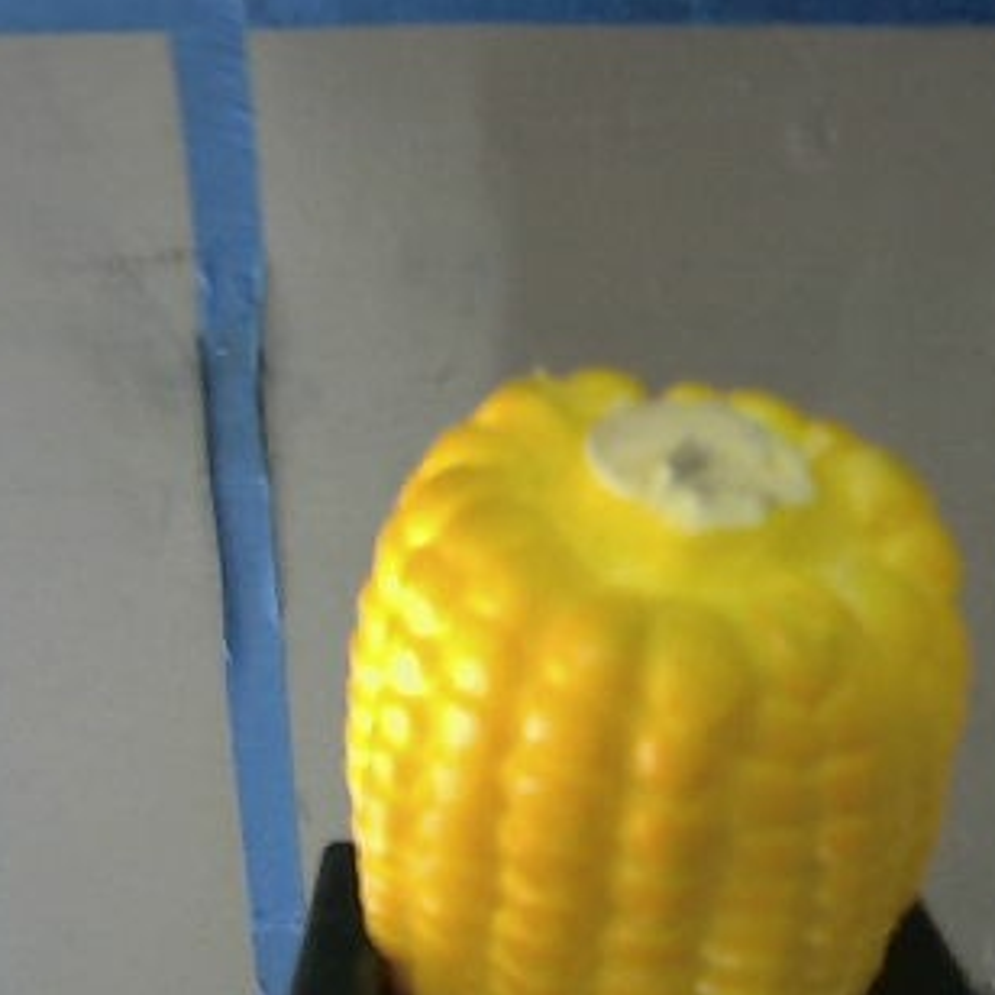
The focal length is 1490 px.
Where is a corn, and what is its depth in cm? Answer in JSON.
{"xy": [663, 663], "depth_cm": 10.8}
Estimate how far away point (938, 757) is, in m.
0.12
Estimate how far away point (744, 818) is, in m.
0.11
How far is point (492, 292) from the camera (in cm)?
20.0
